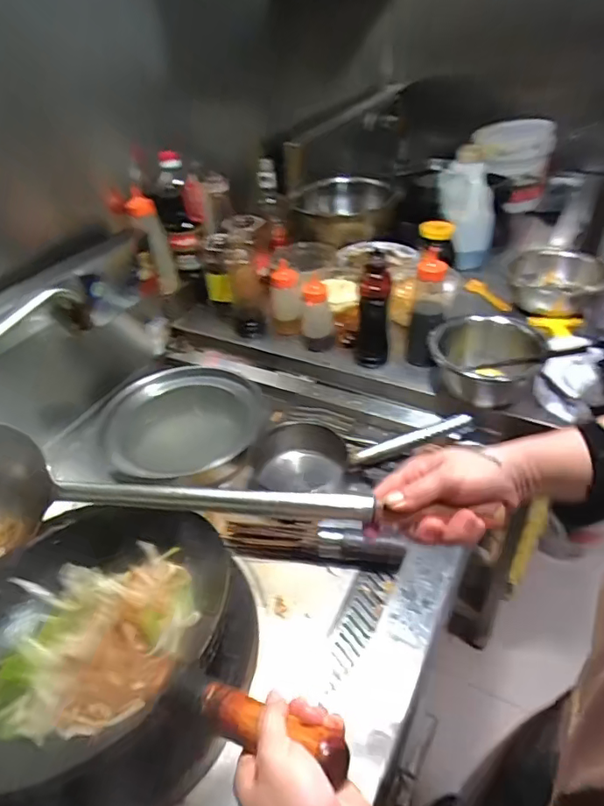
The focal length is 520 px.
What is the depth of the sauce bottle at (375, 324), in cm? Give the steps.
Opposite edges: (374, 272), (370, 368)
Actual size ≈ 17.0 cm
Apparent size = sqrt((374 - 370)^2 + (368 - 272)^2) = 96 px
Depth = focal length * actual size / apparent size = 520 * 17.0 / 96 = 92.1 cm
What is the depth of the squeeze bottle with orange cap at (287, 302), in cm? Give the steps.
Opposite edges: (284, 260), (284, 335)
Actual size ≈ 14.7 cm
Apparent size = 335 - 260 = 75 px
Depth = focal length * actual size / apparent size = 520 * 14.7 / 75 = 101.9 cm
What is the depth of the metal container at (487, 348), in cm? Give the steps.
Opposite edges: (428, 348), (547, 348)
Actual size ≈ 20.8 cm
Apparent size = 547 - 428 = 119 px
Depth = focal length * actual size / apparent size = 520 * 20.8 / 119 = 90.9 cm
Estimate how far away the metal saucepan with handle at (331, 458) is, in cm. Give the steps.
Opposite edges: (265, 434), (469, 424)
Actual size ≈ 34.9 cm
Apparent size = sqrt((469 - 265)^2 + (434 - 424)^2) = 204 px
Depth = focal length * actual size / apparent size = 520 * 34.9 / 204 = 89.0 cm
